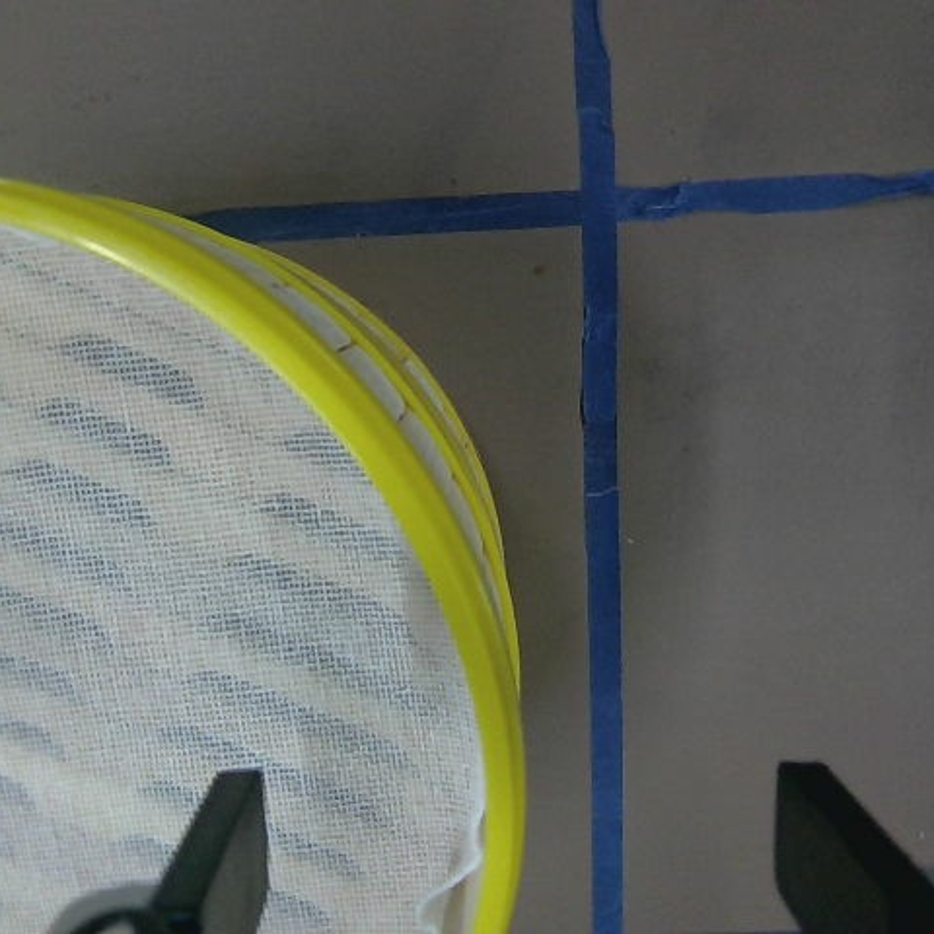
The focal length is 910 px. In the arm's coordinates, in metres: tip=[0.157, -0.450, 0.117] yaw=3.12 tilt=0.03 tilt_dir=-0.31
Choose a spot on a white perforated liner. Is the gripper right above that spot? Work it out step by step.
White perforated liner: at (117, 578)
Going straight down, the gripper lands at: (512, 777)
Error right in the image: about -0.082 m
Error up in the image: about 0.032 m
Image right, in the arm's axes = (cos(yaw), sin(yaw)) = (cos(3.12), sin(3.12)) = (-1.000, 0.022)
Image up, in the arm's axes = (-sin(yaw), cos(yaw)) = (-0.022, -1.000)
Move = error right * image right + error up * image up = -0.082 * (-1.000, 0.022) + 0.032 * (-0.022, -1.000) = (0.081, -0.034) m
Target = tip + move = (0.157, -0.450) + (0.081, -0.034) = (0.238, -0.484) m
Length of the move = sqrt(0.081^2 + (-0.034)^2) = 0.088 m
Lined up (within 0.02 m)? 0.088 >= 0.02, so no
